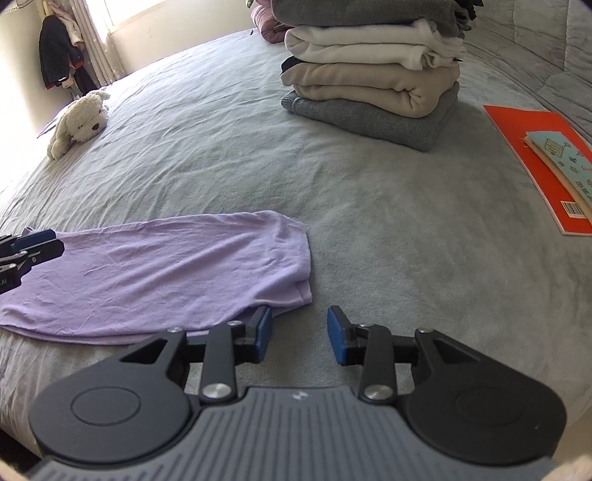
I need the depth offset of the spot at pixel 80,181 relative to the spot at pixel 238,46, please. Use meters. -0.411
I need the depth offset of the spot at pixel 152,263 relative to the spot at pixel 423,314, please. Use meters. 0.058
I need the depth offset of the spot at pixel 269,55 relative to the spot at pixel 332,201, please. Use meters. 0.363
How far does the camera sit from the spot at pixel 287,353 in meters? 0.153
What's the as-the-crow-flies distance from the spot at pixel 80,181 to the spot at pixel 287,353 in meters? 0.479
